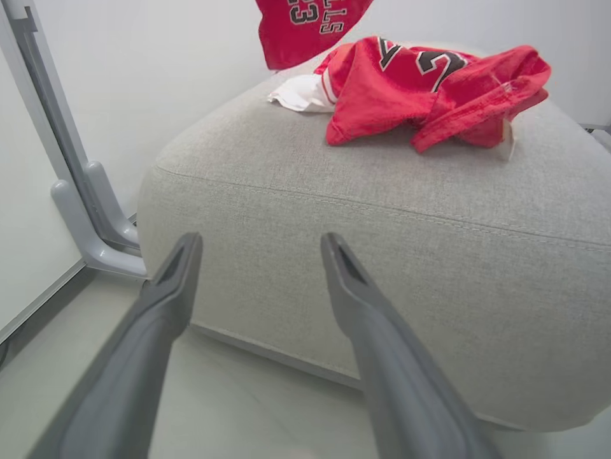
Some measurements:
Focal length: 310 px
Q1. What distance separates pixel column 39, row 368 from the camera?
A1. 0.463 m.

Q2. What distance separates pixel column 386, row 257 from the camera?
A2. 0.276 m.

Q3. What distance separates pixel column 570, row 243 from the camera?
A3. 0.250 m.

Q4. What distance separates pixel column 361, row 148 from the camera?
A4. 0.314 m.

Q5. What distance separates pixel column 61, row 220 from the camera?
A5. 0.504 m.

